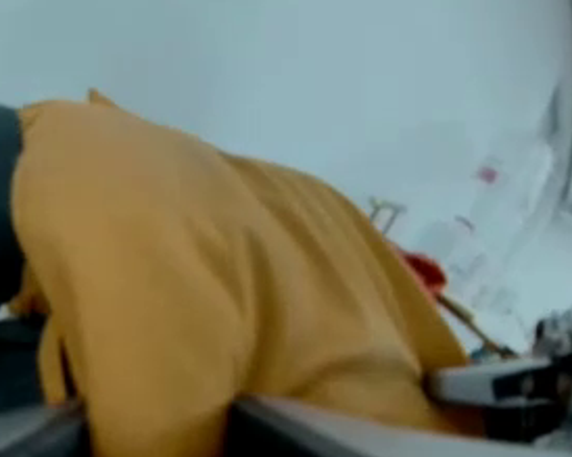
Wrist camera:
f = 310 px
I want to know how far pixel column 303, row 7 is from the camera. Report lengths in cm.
63.0 centimeters
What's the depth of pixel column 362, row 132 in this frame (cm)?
94.5 centimeters
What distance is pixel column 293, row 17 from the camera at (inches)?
24.7 inches
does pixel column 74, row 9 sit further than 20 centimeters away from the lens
yes
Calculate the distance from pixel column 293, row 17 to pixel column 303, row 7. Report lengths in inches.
1.4 inches
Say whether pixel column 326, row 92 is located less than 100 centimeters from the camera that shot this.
yes
